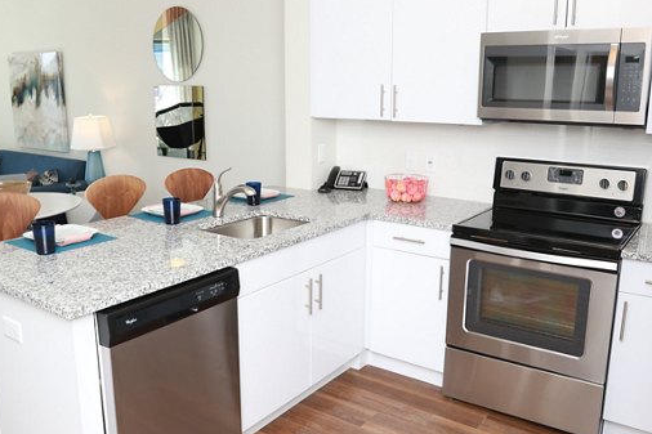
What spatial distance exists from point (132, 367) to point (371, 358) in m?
1.69

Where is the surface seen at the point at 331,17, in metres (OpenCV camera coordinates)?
(0.03, -1.13, 3.35)

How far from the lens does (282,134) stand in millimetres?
4003

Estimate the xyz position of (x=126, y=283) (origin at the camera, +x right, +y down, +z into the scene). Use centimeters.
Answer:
(-66, 22, 195)

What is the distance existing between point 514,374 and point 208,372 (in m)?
1.41

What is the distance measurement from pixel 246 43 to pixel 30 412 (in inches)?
110

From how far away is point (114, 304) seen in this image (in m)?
1.85

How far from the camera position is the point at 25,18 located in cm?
603

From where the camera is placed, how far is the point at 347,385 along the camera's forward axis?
3.12 meters

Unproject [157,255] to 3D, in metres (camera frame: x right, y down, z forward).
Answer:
(-0.65, 0.15, 2.28)

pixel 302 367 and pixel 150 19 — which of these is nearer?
pixel 302 367

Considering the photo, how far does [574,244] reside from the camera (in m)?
2.53

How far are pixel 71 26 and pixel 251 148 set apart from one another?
2.65m

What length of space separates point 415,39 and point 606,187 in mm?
1199

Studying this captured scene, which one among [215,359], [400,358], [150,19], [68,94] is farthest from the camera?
[68,94]

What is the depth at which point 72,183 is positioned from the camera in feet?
18.2

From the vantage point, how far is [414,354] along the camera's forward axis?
3.11m

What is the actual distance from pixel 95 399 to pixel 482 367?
176 centimetres

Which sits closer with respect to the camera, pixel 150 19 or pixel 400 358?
pixel 400 358

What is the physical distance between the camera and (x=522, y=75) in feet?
9.07

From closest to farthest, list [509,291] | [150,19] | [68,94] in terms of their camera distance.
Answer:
[509,291]
[150,19]
[68,94]

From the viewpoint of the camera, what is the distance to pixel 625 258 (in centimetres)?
243

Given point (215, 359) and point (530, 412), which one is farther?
point (530, 412)
